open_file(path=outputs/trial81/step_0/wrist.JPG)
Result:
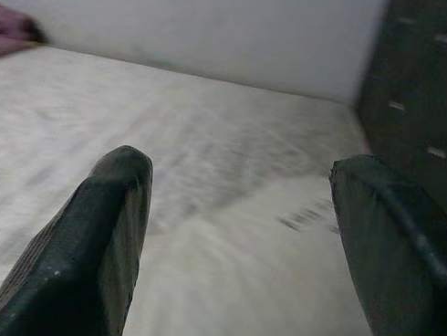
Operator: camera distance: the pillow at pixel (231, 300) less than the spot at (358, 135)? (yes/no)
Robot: yes
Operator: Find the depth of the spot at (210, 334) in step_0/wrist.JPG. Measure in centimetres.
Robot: 32.8 centimeters
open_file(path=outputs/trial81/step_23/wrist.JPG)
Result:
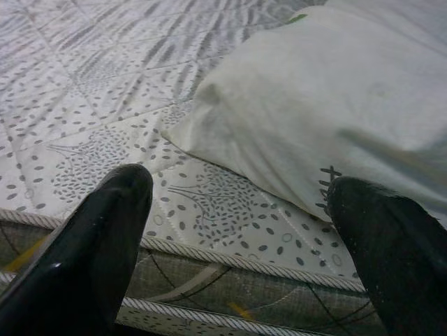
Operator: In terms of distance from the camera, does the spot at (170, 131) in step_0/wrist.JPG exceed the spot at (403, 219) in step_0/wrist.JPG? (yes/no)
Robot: yes
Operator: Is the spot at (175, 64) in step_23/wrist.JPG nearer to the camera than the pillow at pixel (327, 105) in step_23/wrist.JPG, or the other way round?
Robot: the pillow at pixel (327, 105) in step_23/wrist.JPG
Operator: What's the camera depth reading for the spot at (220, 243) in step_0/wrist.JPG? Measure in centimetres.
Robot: 43.3 centimeters
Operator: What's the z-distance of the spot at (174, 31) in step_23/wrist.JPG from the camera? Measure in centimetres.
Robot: 57.2 centimeters
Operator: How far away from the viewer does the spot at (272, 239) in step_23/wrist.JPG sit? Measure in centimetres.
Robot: 27.5 centimeters
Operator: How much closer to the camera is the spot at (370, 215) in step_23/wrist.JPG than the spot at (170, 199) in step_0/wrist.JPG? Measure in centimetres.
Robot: 67.1 centimeters
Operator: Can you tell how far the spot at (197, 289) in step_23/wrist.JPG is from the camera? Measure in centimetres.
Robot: 26.2 centimeters
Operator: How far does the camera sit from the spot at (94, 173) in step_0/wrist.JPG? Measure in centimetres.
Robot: 8.0 centimeters
